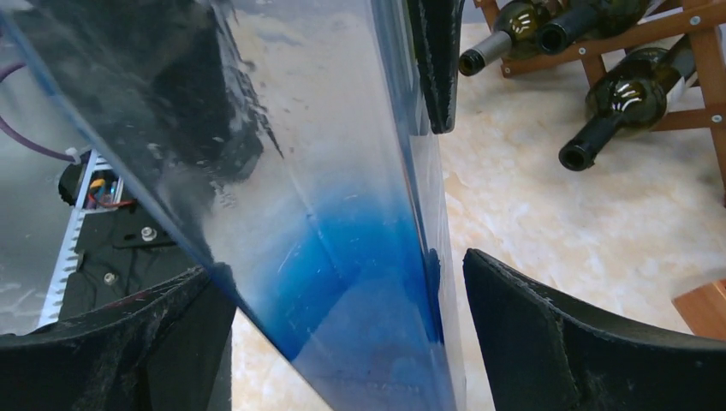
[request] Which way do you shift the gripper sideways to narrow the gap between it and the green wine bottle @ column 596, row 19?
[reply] Right.
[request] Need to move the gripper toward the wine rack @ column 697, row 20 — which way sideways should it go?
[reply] Right.
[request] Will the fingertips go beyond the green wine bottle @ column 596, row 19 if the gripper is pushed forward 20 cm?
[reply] No.
